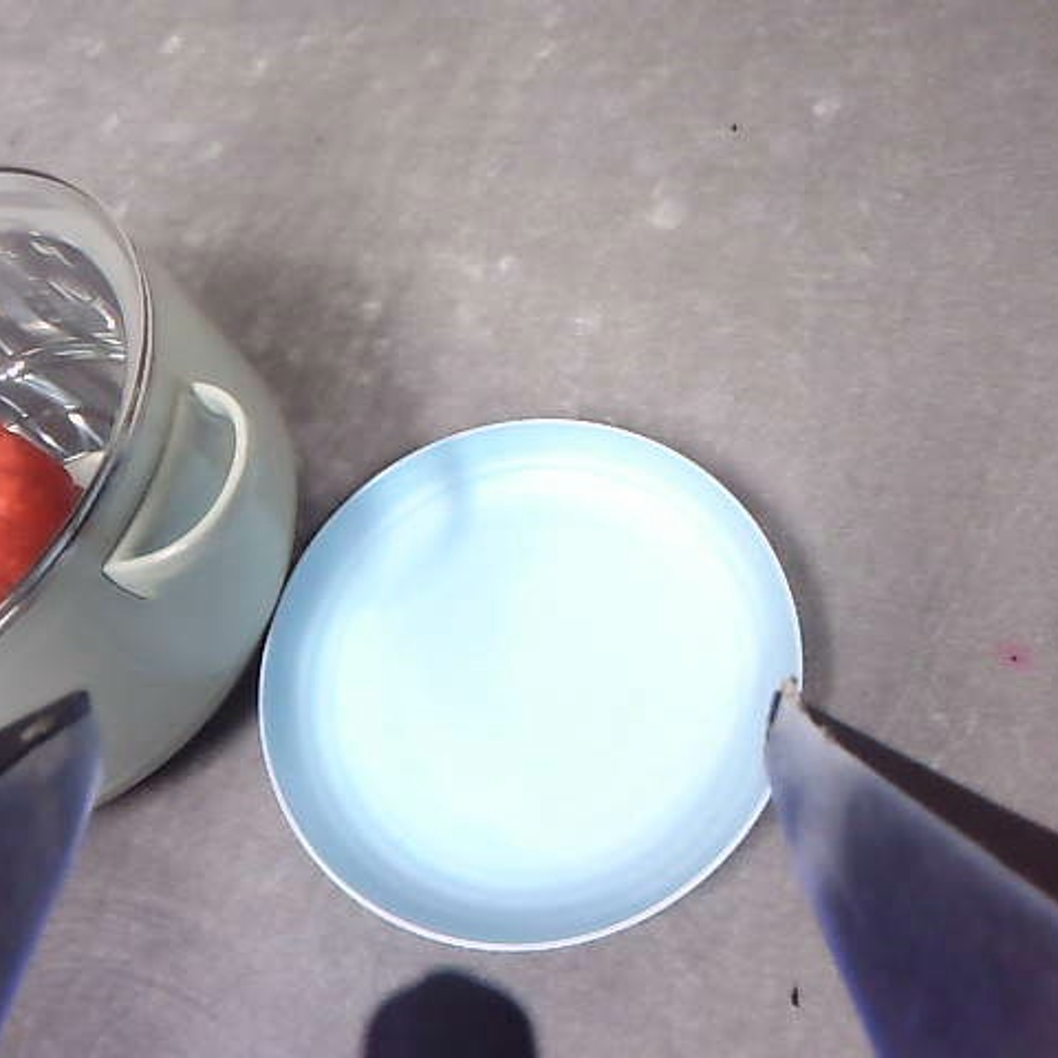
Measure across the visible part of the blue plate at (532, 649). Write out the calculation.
Physical span ≈ 19.8 cm
Edge pixels: (459, 945), (593, 424)
Apparent span = √((593 - 459)² + (945 - 424)²) = 538 px
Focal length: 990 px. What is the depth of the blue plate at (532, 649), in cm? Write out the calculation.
Distance from the camera = focal length · physical span / apparent span = 990 · 19.8 / 538 = 36.4 cm
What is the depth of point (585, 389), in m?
0.432
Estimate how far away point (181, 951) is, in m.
0.377
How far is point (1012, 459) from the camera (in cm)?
36.1
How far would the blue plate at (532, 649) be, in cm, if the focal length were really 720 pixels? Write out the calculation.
Distance from the camera = focal length · physical span / apparent span = 720 · 19.8 / 538 = 26.5 cm
